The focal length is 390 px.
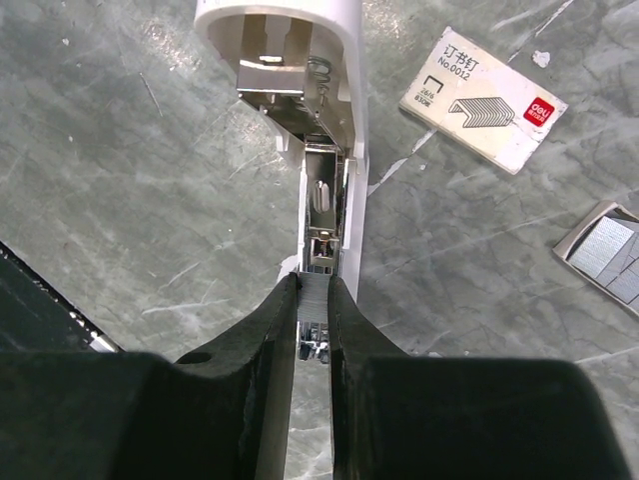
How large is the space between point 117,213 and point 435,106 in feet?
0.540

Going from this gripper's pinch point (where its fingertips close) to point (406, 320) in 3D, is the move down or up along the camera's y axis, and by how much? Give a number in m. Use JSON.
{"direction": "down", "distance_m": 0.023}

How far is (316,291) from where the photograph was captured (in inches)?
5.97

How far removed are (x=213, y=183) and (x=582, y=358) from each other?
19.8 cm

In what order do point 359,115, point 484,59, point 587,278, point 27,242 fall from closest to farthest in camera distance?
point 359,115 → point 484,59 → point 587,278 → point 27,242

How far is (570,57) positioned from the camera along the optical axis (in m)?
0.152

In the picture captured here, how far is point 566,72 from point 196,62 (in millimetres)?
155

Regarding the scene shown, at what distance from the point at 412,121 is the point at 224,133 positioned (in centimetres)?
8.6

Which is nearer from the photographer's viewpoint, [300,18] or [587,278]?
[300,18]

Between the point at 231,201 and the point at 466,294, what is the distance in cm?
12.2

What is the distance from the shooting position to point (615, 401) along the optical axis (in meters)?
0.192

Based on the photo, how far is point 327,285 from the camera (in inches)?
5.95

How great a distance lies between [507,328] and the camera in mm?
189

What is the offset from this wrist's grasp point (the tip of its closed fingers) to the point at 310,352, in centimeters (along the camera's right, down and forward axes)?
(-0.2, 3.3, 2.8)

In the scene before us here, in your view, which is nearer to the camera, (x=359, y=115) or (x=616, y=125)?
(x=359, y=115)

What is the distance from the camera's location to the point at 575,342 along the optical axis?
0.611 feet

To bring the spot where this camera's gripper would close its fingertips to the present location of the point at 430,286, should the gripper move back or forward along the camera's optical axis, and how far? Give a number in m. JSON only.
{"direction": "forward", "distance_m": 0.040}

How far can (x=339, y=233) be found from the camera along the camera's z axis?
6.03 inches

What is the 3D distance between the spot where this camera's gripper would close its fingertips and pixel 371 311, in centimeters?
5.9

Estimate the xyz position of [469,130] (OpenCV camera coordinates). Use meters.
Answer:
(0.055, -0.041, 0.150)

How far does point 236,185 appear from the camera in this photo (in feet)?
0.619

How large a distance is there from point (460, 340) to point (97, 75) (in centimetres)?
21.7

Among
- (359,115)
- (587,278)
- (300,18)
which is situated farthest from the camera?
(587,278)

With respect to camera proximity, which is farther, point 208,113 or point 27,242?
point 27,242

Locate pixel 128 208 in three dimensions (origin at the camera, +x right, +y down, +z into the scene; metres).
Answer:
(-0.102, -0.015, 0.201)

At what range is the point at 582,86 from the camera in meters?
0.155

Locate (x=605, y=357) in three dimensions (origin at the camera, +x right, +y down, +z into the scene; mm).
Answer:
(134, 57, 186)
